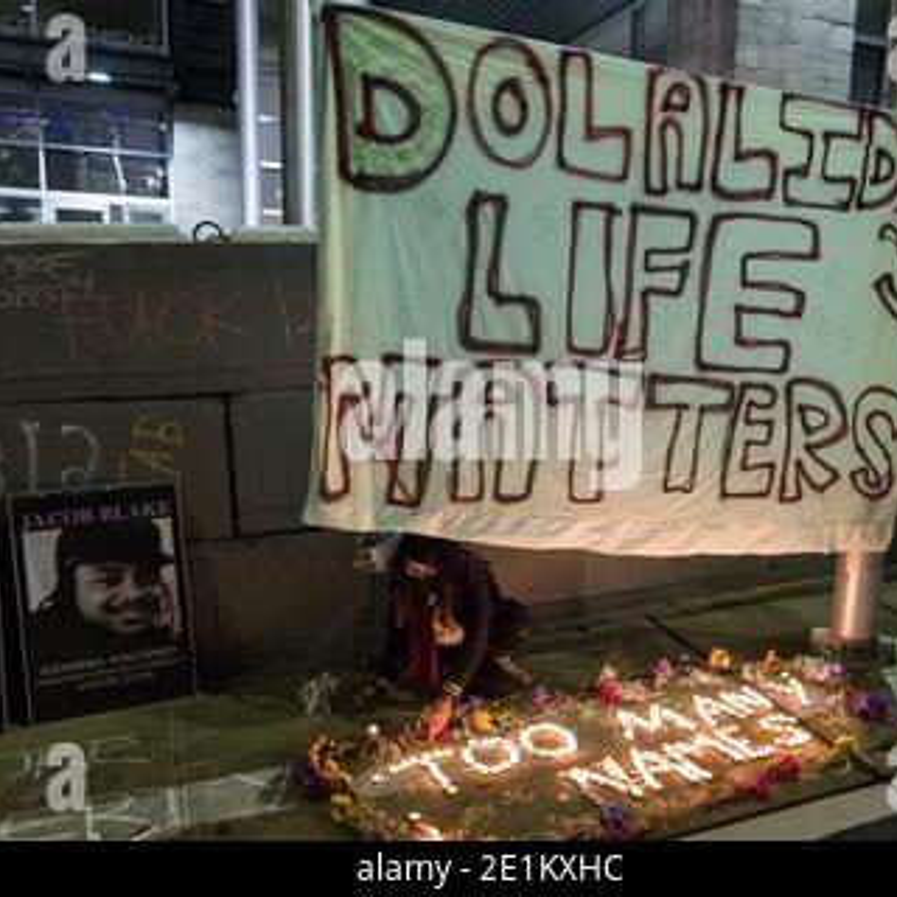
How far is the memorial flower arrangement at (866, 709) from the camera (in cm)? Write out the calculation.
Endpoints: (850, 707), (887, 707)
Real size: about 17.4 cm
Size in pixels = 887 - 850 = 37 px
Focal length: about 880 px
Depth = focal length * real size / size in pixels = 880 * 17.4 / 37 = 413.8 cm
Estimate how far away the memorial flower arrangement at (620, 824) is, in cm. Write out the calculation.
Endpoints: (601, 824), (641, 825)
Real size: about 14.8 cm
Size in pixels = sqrt((641 - 601)^2 + (825 - 824)^2) = 40 px
Depth = focal length * real size / size in pixels = 880 * 14.8 / 40 = 325.6 cm
